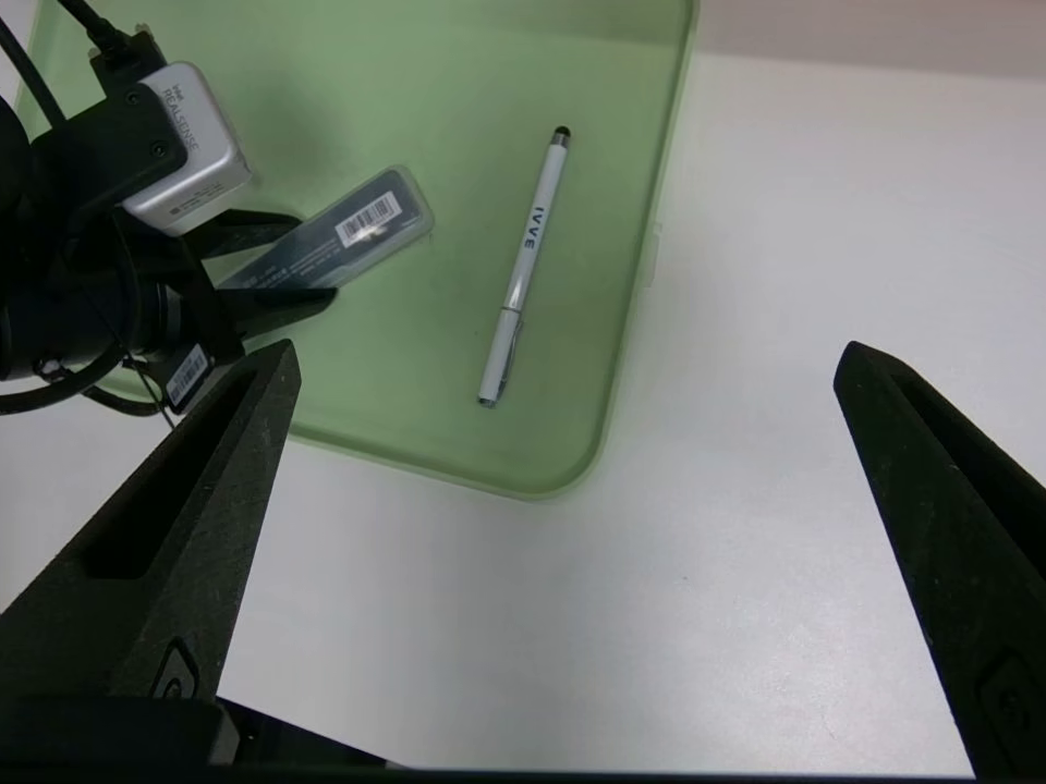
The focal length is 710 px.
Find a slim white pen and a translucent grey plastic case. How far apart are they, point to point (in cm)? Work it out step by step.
Slim white pen: at (521, 262), depth ≈ 34.1 cm
Translucent grey plastic case: at (347, 235), depth ≈ 35.4 cm
Gap across the image ≈ 8.8 cm
Depth gap = 35.4 - 34.1 = 1.3 cm
Straight-line distance = √(gap across the image² + depth gap²) = √(8.8² + 1.3²) = 8.9 cm
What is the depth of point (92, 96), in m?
0.42
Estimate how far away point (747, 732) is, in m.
0.31
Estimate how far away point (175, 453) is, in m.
0.09
